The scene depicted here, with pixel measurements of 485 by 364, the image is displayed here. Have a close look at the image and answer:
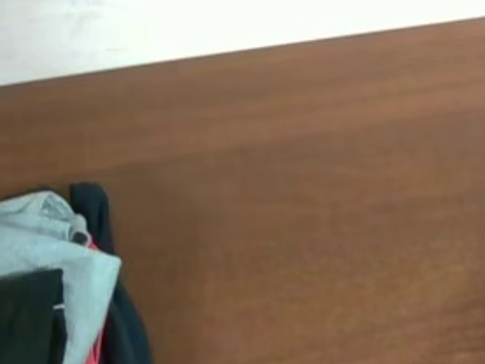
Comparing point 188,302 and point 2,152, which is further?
point 2,152

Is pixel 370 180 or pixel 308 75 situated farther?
pixel 308 75

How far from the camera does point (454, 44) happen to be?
0.687 metres

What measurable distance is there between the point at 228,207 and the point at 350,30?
290 millimetres

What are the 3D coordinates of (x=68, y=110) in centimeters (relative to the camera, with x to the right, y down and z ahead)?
(-19.0, -7.7, 63.9)

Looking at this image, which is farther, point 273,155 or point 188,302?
point 273,155

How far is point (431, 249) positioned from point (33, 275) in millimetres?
345

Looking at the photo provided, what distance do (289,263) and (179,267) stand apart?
0.329 ft

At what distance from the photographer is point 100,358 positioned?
1.366 ft

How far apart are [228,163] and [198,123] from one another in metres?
0.065

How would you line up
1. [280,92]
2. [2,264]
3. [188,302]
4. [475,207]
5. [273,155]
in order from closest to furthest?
[2,264]
[188,302]
[475,207]
[273,155]
[280,92]

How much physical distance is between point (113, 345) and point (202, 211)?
0.172 m

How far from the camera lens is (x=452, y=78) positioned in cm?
65.3

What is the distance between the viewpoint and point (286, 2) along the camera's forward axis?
651mm

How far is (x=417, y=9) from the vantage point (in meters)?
0.692

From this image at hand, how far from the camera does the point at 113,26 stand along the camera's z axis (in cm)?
63.6

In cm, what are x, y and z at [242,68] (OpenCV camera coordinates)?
(0.1, -13.0, 67.2)

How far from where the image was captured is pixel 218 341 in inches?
18.52

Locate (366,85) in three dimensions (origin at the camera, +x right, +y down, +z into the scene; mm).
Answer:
(141, -109, 651)

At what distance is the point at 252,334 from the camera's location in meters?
0.474

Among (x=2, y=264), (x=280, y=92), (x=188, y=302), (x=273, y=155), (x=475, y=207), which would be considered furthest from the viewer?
(x=280, y=92)

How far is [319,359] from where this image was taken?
18.02 inches

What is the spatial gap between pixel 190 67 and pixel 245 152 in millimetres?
145
